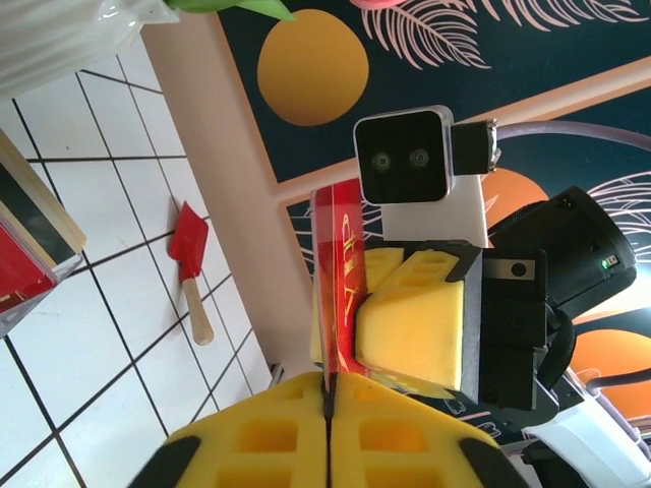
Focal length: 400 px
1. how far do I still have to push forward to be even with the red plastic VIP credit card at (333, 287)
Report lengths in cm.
0.8 centimeters forward.
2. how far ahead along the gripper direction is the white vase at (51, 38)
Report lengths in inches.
About 7.4 inches.
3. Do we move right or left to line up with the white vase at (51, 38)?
That's left.
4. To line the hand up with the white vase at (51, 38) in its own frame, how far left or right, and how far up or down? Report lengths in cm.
Move the gripper 15.9 centimeters left and 7.8 centimeters up.
